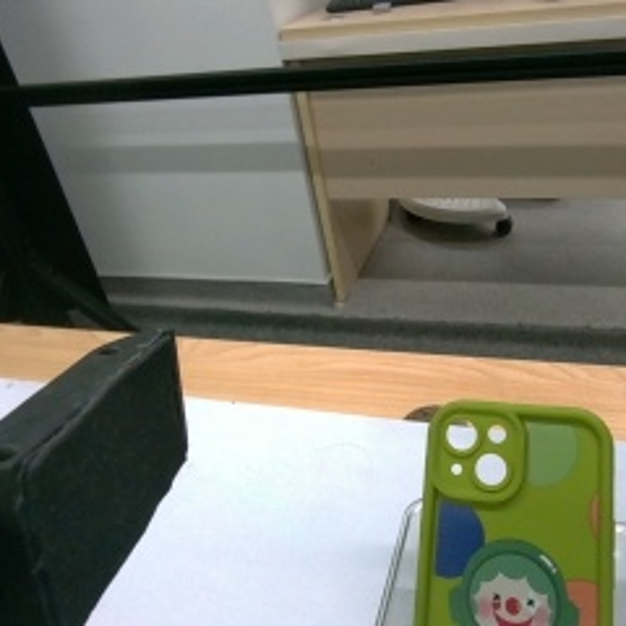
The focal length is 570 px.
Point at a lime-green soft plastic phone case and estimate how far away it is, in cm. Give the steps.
Position in the image: (517, 530)
Edge pixels: (423, 513), (611, 513)
Size in the image = 611 - 423 = 188 px
Physical size ≈ 7.4 cm
Depth = focal length · physical size / size in the image = 570 · 7.4 / 188 = 22.4 cm
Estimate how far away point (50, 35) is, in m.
1.38
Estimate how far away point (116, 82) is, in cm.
111.1
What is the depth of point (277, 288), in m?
1.69
